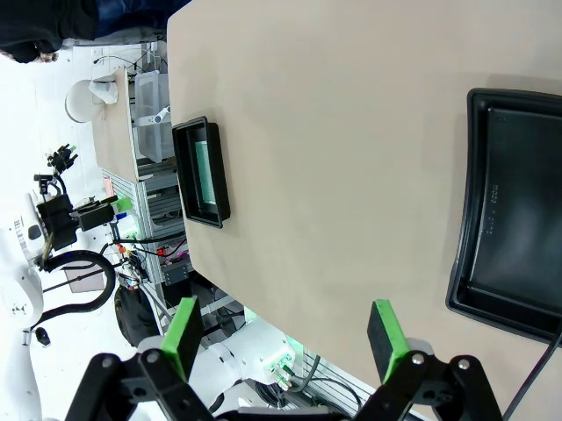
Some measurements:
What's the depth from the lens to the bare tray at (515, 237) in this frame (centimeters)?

21.5 cm

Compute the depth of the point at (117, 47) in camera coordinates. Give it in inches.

97.6 in

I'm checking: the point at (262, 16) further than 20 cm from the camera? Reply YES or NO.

YES

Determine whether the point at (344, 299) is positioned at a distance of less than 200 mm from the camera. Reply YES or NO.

NO

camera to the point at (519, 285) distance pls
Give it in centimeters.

21.8 cm

